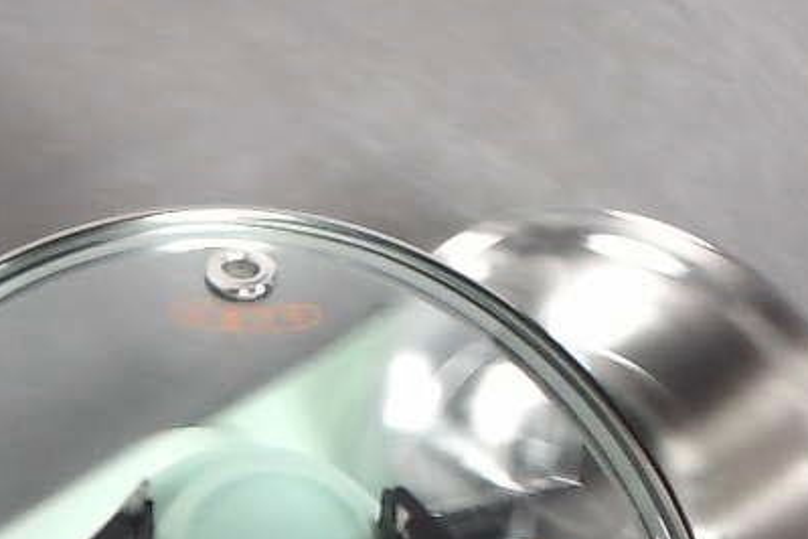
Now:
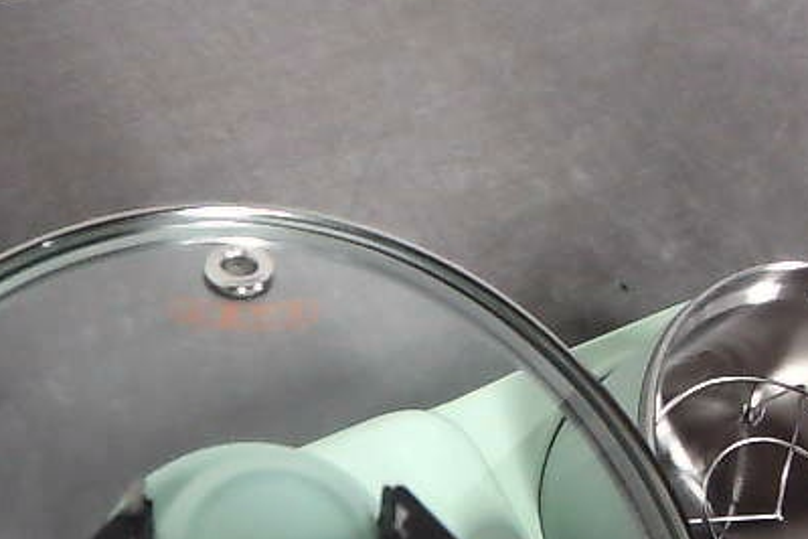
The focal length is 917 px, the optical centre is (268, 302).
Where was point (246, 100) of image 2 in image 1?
[15, 123]
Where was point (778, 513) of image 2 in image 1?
[576, 478]
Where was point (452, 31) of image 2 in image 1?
[229, 17]
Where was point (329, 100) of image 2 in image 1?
[104, 109]
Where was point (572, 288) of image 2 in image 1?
hidden
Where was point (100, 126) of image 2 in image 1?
out of view
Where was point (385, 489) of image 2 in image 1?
on the gripper
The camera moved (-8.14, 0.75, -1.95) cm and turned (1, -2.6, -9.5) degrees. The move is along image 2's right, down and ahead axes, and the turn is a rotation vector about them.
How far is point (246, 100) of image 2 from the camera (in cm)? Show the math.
Match in image 1: (15, 123)
Lens distortion: small
Without the rotation = (15, 123) rotated by (-1, 2.6, 9.5) degrees = (91, 106)
Parallax in x = 91 - 246 = -155 px
Pixels from centre = 91 - 268 = -177 px
Depth = (focal length × move right - pixels from centre × move ahead) / parallax = (917 × (-8.14) - (-177) × (-1.95)) / (-155) = (-7464.38 - 345.15) / (-155) = -7809.53 / (-155) = 50.4 cm
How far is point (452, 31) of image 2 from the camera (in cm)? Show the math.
Match in image 1: (229, 17)
Lens distortion: small
Without the rotation = (229, 17) rotated by (-1, 2.6, 9.5) degrees = (317, 35)
Parallax in x = 317 - 452 = -135 px
Pixels from centre = 317 - 268 = 49 px
Depth = (focal length × move right - pixels from centre × move ahead) / parallax = (917 × (-8.14) - 49 × (-1.95)) / (-135) = (-7464.38 - (-95.55)) / (-135) = -7368.83 / (-135) = 54.6 cm
